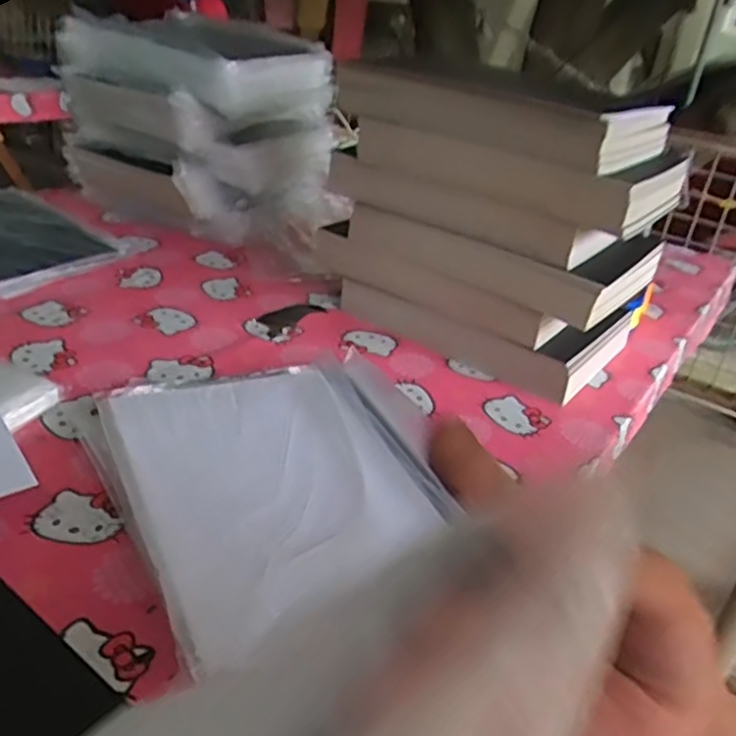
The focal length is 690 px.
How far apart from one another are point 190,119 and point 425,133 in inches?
18.63

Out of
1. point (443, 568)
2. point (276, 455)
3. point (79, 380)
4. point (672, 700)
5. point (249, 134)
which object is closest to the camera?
point (443, 568)

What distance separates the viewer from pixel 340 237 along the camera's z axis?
106.3 centimetres

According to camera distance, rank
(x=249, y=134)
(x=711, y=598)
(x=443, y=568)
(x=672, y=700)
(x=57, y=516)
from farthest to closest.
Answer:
1. (x=711, y=598)
2. (x=249, y=134)
3. (x=57, y=516)
4. (x=672, y=700)
5. (x=443, y=568)

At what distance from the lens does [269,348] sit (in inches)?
38.86

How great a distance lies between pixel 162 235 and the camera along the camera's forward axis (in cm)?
134.7

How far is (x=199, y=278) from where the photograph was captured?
1.172 metres

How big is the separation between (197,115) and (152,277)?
0.942 feet

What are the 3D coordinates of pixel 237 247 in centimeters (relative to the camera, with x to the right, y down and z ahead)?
(-24.1, -22.3, 129.4)

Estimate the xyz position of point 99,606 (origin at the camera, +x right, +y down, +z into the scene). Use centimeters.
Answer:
(-21.7, 19.3, 56.2)

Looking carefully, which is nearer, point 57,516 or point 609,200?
point 57,516

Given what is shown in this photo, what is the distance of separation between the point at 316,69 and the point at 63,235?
22.20 inches

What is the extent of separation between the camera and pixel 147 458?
2.253 feet

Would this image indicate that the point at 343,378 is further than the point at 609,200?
Yes

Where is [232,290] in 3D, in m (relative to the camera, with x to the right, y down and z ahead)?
(-0.220, -0.125, 1.130)

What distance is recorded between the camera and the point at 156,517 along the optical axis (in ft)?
2.030

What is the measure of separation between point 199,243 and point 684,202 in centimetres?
118.1

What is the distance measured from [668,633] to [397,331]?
87.7cm

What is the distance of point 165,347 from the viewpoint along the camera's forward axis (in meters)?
0.941

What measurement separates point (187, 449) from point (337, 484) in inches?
6.21

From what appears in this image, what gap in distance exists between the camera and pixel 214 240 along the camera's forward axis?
1.315 metres

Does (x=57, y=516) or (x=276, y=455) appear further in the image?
(x=276, y=455)

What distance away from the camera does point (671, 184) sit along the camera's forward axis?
101.6 centimetres
